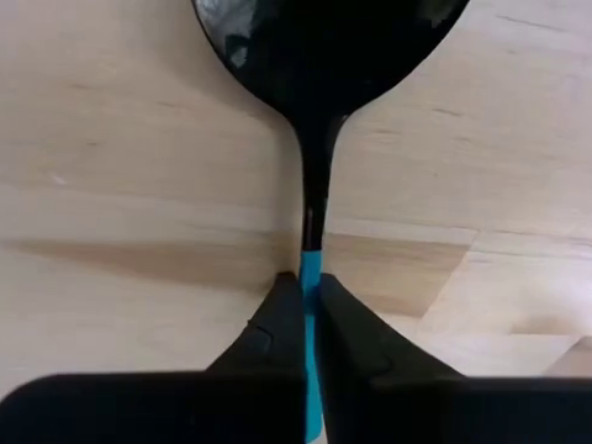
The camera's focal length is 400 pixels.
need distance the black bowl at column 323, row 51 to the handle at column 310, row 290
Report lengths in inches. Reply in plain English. I'd say 2 in.
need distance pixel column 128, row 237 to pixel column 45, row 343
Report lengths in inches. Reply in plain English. I'd say 2 in.
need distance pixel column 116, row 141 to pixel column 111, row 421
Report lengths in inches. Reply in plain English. I'd say 2 in.
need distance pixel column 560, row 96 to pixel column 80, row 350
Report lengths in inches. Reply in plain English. I'd say 5 in.
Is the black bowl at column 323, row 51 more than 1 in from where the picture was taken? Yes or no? yes
